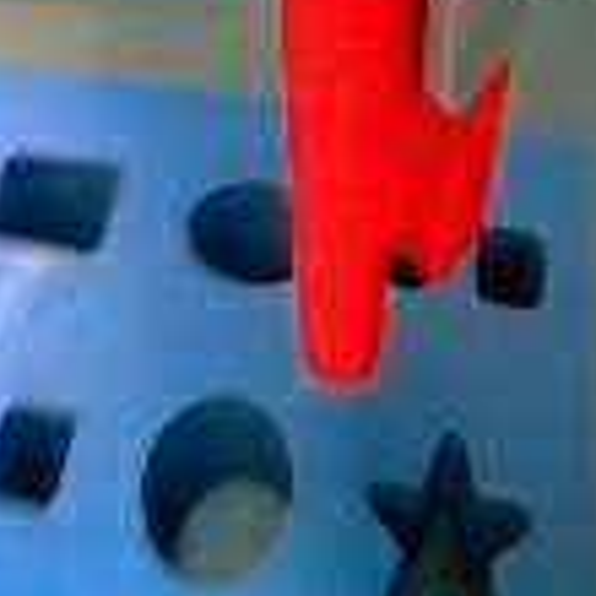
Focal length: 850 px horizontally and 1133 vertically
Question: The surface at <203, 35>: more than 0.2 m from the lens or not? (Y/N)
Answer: Y

